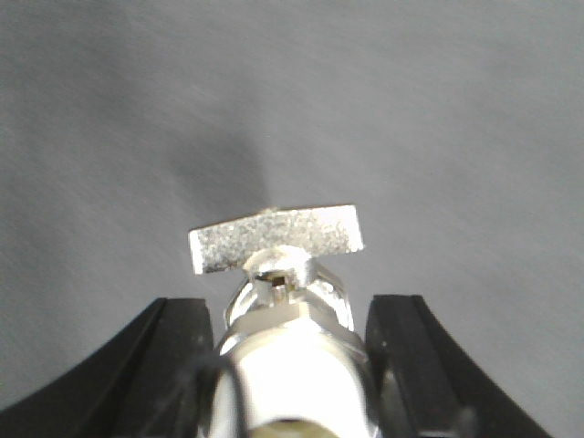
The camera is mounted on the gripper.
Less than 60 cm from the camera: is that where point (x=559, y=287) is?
Yes
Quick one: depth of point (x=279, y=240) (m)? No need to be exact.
0.14 m
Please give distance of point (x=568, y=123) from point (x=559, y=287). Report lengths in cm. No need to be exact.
9 cm
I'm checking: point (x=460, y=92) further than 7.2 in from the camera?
Yes
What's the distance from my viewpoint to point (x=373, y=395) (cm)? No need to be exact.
10 cm
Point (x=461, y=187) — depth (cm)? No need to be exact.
24 cm
